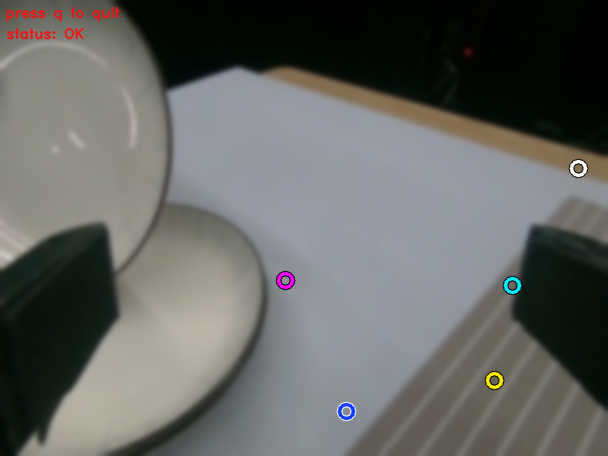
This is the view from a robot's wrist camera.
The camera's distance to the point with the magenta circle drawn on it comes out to eleven inches.
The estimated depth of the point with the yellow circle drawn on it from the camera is nine inches.
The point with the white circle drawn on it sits seventeen inches from the camera.
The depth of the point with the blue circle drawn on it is eight inches.
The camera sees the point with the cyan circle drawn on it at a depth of eleven inches.
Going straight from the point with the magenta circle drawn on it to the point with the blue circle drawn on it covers four inches.
